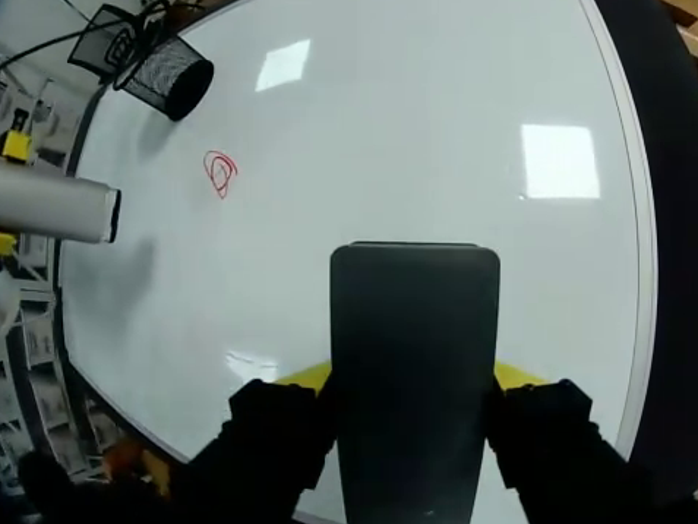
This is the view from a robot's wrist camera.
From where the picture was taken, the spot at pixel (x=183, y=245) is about 11 inches away.
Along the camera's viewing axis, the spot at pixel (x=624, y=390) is 5 inches out.
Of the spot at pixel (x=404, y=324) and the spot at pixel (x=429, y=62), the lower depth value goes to the spot at pixel (x=404, y=324).
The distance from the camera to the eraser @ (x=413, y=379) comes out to 4 inches.
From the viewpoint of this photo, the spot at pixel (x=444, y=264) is 4 inches away.
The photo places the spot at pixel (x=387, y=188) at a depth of 8 inches.
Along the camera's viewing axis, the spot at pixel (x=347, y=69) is 9 inches out.
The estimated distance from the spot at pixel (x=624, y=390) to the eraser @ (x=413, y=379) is 7 inches.
